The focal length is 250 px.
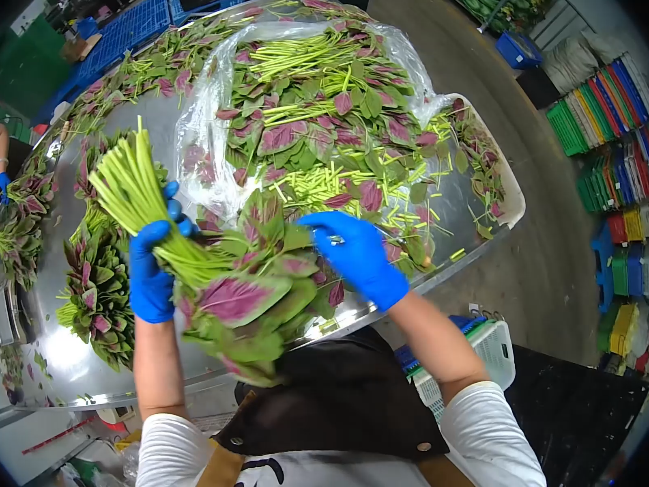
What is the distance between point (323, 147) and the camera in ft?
1.677

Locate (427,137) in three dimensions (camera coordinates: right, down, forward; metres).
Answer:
(0.264, -0.268, 0.556)

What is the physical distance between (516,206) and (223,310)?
113.6 centimetres

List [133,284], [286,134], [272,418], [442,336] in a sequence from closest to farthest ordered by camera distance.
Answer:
[272,418]
[133,284]
[442,336]
[286,134]

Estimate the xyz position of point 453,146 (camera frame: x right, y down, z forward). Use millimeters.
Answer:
(357, -264, 587)

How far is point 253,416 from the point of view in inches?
8.44

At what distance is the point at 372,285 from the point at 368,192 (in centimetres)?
27.9

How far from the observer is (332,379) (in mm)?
323

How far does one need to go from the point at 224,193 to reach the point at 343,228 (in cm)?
31.0

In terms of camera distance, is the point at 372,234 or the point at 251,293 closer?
the point at 251,293

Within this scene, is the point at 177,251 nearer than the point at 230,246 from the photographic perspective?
Yes

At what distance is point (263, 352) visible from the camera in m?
0.314

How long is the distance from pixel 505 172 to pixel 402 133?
26.60 inches

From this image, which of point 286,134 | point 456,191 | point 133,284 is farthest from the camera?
point 456,191

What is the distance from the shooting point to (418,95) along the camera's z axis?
1.891ft

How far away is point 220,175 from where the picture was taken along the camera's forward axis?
1.640 feet

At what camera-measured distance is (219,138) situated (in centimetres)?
49.2

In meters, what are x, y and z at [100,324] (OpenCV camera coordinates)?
(-0.489, 0.183, 0.361)

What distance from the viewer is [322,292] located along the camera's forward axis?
51.6cm

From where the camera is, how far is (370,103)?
0.505 m

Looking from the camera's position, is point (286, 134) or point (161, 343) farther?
point (286, 134)

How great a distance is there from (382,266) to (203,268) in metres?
0.230

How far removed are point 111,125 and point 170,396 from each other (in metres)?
0.815
